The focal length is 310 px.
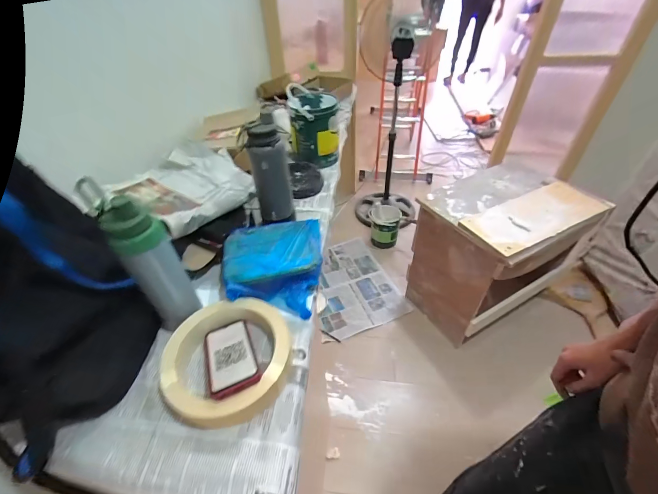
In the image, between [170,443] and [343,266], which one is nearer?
[170,443]

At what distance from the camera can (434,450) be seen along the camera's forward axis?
1.164 metres

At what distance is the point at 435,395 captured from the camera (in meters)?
1.321

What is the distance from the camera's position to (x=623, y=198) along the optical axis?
133.0 centimetres

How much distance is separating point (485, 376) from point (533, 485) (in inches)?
38.90

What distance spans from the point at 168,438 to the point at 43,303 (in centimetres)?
27.0

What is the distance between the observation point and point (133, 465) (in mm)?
444

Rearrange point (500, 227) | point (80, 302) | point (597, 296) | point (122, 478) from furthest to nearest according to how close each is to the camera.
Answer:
point (597, 296) → point (500, 227) → point (80, 302) → point (122, 478)

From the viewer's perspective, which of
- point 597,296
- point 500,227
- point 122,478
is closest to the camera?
point 122,478

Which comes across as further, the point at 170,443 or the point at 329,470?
the point at 329,470

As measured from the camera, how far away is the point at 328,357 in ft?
4.747

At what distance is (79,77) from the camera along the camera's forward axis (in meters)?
1.265

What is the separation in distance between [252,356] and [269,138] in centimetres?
44.7

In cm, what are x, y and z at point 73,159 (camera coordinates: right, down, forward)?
(-111.0, -38.2, 132.8)

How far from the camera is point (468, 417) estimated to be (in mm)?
1244

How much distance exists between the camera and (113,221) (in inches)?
17.34

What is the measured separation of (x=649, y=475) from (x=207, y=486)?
498 millimetres

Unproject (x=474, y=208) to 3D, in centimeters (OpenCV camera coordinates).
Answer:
(59.4, -15.8, 124.7)

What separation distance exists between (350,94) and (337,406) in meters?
1.578

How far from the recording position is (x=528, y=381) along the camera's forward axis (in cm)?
133.5

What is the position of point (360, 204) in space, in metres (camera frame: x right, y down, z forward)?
(0.254, -0.336, 2.427)

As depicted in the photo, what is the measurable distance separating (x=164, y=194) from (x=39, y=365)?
41.0 centimetres

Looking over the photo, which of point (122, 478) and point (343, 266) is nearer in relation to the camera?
point (122, 478)
